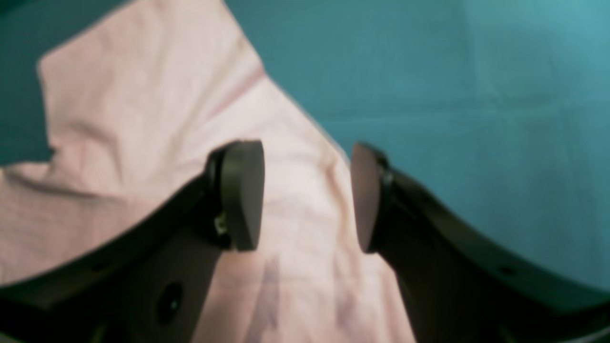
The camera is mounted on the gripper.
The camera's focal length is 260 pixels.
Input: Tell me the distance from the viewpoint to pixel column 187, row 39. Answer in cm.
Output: 25.0
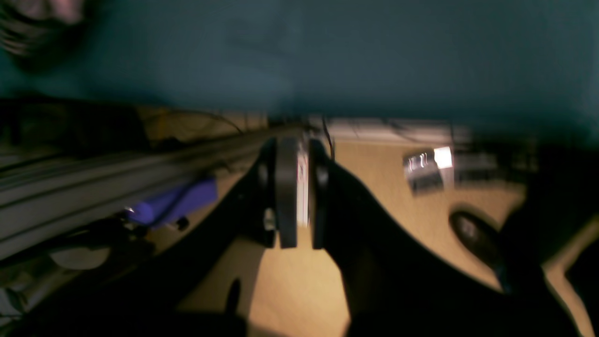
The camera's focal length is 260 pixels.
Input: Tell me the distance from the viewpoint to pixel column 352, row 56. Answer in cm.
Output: 14.3
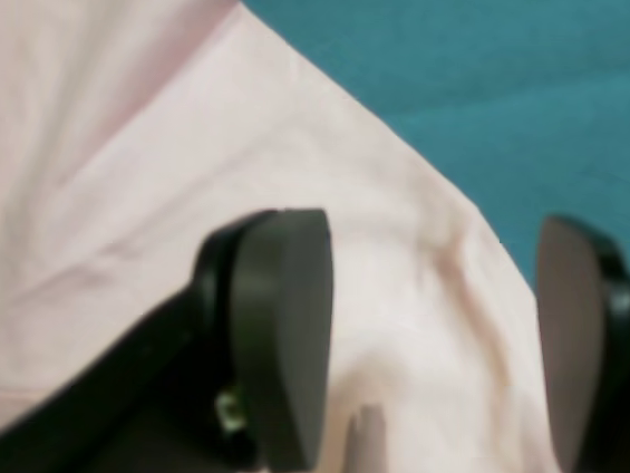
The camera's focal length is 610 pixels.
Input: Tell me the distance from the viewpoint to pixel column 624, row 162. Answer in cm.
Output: 17.4
